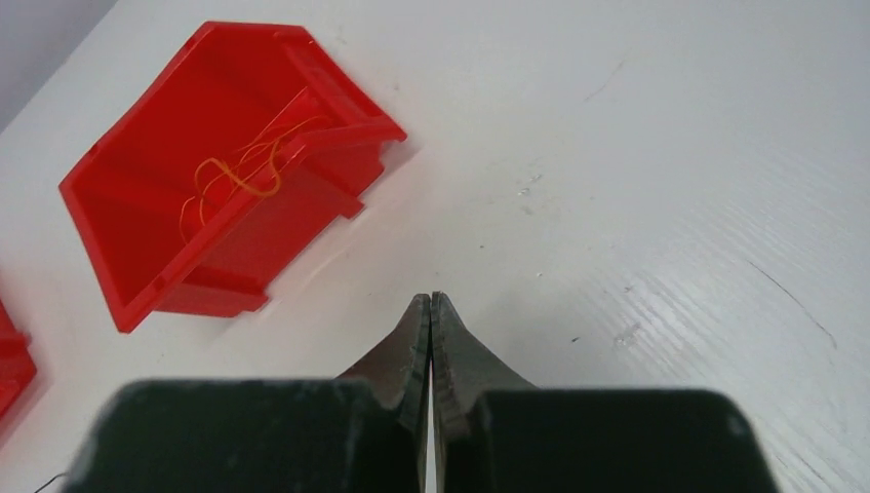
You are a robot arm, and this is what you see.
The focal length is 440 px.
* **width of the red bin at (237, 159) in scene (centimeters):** 13
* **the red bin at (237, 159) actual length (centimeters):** 19
